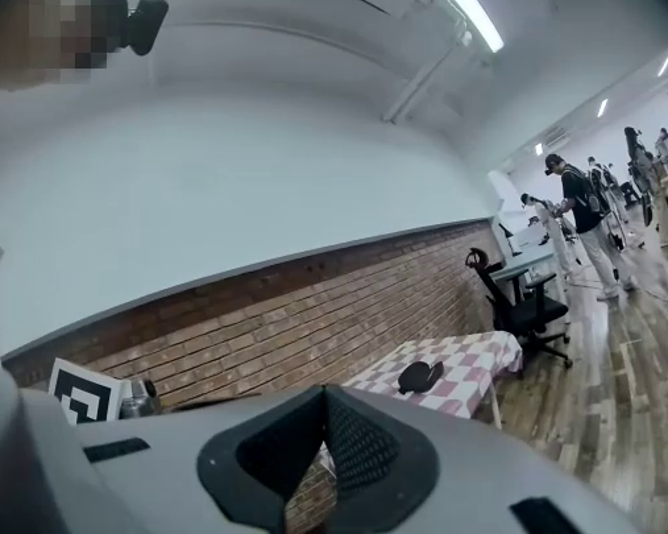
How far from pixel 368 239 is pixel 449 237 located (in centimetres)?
120.5

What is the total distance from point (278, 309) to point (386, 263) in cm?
78.3

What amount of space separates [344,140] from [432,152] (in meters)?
1.495

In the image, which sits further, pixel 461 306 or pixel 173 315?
pixel 461 306

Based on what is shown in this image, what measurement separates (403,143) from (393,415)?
2.441 meters

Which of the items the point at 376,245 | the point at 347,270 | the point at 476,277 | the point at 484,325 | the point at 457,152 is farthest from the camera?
the point at 457,152

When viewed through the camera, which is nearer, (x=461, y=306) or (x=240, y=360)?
(x=240, y=360)

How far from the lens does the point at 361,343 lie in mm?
1025

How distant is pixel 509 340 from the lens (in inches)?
25.01

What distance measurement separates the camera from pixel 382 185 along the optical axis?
141.5cm

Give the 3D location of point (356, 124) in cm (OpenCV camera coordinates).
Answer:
(20.5, -130.7, 164.4)

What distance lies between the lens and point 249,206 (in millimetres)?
894

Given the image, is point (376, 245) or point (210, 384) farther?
point (376, 245)

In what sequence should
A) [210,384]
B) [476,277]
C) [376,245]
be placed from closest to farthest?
[210,384], [376,245], [476,277]

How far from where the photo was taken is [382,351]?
1.061 metres

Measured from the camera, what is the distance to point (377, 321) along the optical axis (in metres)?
1.124

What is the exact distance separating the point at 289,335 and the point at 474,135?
3687mm

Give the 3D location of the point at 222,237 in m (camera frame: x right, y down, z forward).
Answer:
(-0.475, -0.131, 0.785)

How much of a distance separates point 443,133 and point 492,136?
82.4 cm

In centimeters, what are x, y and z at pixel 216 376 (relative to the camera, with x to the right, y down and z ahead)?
(-49.0, 44.6, 68.0)

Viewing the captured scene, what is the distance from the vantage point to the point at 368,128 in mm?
1706

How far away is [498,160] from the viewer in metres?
2.292

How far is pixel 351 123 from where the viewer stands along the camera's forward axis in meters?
1.610
